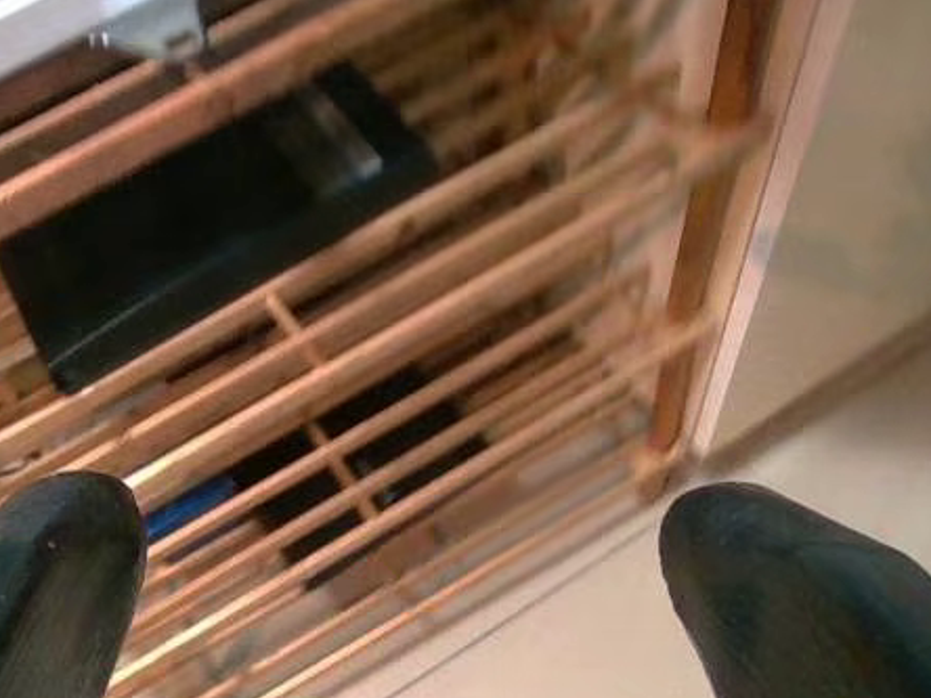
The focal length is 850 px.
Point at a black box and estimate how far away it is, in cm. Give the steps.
Location: (198, 219)
Edge pixels: (26, 325), (396, 110)
Size in pixels = √((396 − 26)² + (325 − 110)²) = 428 px
Physical size ≈ 24.2 cm
Depth = focal length × physical size ÷ size in pixels = 850 × 24.2 ÷ 428 = 48.1 cm
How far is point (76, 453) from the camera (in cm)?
47.7
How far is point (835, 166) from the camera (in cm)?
50.3
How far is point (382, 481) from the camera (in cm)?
62.3
